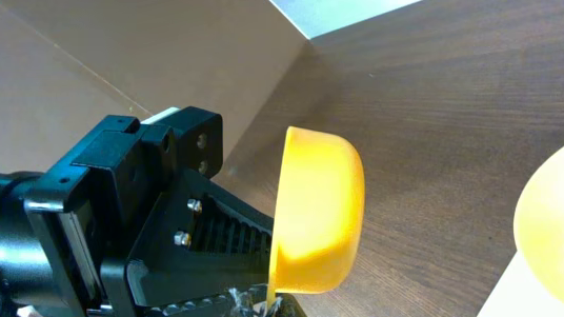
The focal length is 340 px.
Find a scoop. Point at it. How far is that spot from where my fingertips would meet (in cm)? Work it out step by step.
Where the fingertips would meet: at (267, 310), depth ≈ 9.5 cm
Scoop: at (321, 183), depth ≈ 9.7 cm
Ahead = object depth - fingertip depth = 9.7 - 9.5 = 0.2 cm
Right of the fingertips ≈ 1.5 cm
Down from the fingertips ≈ -3.5 cm
Total distance = √(ahead² + right² + down²) = √(0.2² + 1.5² + (-3.5)²) = 3.8 cm
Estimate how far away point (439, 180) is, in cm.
35.3
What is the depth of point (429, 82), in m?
0.45
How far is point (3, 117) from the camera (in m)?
0.71
